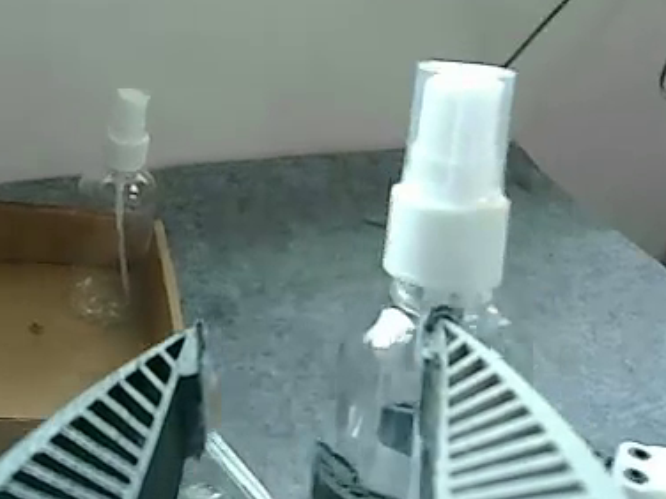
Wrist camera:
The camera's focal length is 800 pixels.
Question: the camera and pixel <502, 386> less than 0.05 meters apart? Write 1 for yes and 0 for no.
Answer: 0

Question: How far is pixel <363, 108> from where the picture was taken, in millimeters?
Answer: around 674 millimeters

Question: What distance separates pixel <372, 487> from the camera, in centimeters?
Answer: around 18.0 centimeters

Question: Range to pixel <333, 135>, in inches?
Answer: around 26.5 inches

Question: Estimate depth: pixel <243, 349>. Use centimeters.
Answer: around 45.5 centimeters

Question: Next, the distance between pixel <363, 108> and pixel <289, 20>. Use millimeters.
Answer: around 126 millimeters

